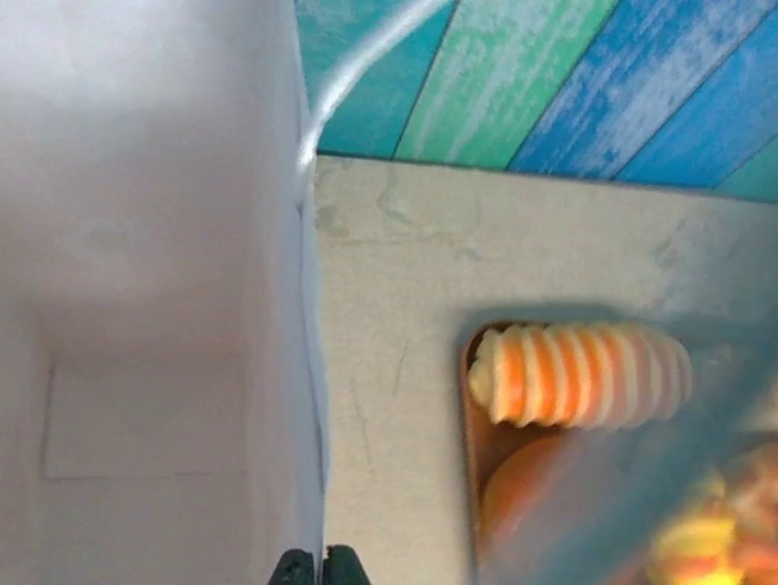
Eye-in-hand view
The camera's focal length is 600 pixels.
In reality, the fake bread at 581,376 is 6.4 centimetres wide.
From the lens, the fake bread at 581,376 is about 35.8 centimetres away.
